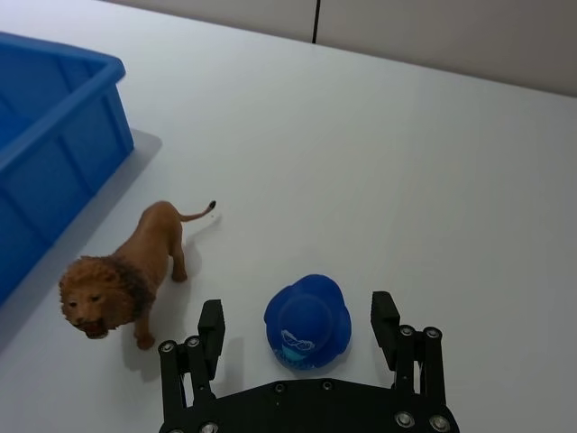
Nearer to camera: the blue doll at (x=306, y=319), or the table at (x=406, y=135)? The blue doll.
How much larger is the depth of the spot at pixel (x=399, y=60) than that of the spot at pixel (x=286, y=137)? 11.0cm.
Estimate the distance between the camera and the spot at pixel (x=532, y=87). 40.2cm.
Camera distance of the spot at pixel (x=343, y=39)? 42.6cm.
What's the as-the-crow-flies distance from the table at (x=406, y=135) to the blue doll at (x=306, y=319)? 22.9cm.
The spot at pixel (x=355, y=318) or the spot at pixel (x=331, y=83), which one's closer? The spot at pixel (x=355, y=318).
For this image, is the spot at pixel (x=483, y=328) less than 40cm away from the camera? Yes.
